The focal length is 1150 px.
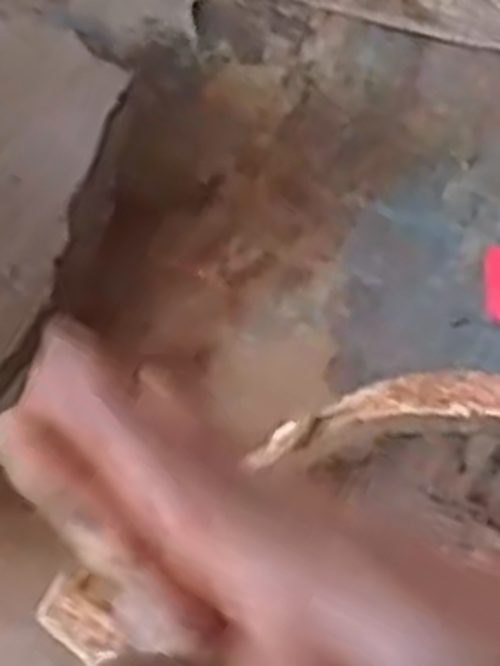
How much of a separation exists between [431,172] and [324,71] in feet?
0.329

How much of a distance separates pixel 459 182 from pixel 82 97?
0.226 metres

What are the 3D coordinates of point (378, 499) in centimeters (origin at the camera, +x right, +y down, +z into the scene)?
(5.8, 7.5, 52.7)

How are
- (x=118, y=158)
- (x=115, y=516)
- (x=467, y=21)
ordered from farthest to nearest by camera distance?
(x=467, y=21)
(x=118, y=158)
(x=115, y=516)

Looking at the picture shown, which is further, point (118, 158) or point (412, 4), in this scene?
point (412, 4)

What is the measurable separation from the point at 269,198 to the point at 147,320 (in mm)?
107

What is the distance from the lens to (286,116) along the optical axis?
2.330ft

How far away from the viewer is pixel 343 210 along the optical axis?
677 mm

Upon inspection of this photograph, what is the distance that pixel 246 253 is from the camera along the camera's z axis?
0.661m

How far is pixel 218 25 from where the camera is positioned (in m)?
0.746

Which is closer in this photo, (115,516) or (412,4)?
(115,516)

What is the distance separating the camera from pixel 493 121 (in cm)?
70.0

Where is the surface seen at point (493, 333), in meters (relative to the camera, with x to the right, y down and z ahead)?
(0.134, 0.000, 0.630)

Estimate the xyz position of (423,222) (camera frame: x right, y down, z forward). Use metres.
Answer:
(0.101, -0.065, 0.670)

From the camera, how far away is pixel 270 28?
74.2 centimetres

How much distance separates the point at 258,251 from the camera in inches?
26.00

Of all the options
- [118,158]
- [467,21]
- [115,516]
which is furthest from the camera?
[467,21]

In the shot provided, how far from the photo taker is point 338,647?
0.771ft

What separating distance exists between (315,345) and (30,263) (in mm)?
157

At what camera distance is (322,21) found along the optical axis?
741mm

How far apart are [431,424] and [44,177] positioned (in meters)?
0.239

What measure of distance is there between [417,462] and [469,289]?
0.479ft
